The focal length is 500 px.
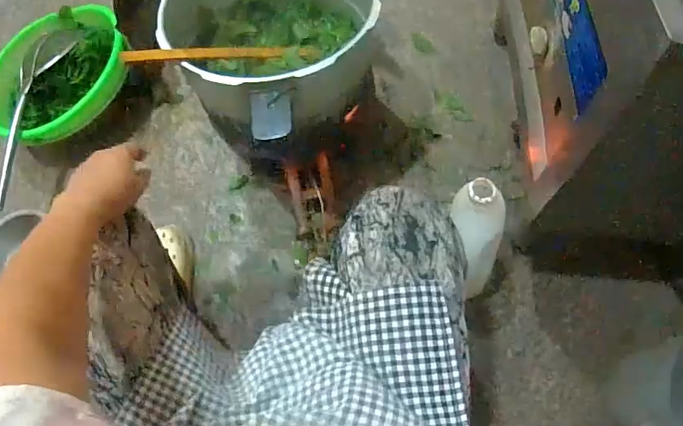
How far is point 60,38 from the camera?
38.34 inches

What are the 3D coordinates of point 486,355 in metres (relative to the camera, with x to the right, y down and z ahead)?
(0.286, 0.269, 0.918)

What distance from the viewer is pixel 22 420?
0.181m

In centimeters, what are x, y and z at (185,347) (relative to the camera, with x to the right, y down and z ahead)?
(-16.1, 13.8, 48.8)

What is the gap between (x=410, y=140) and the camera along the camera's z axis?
1021mm

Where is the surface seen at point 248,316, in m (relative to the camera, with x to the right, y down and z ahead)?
(-0.177, 0.197, 0.929)

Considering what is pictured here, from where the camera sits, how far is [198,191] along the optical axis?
107.6 centimetres

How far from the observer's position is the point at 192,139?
1.093 meters

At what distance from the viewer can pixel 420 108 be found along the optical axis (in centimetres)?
107.9

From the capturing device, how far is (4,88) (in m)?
0.939

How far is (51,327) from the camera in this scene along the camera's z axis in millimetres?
283

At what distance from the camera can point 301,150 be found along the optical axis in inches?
36.51
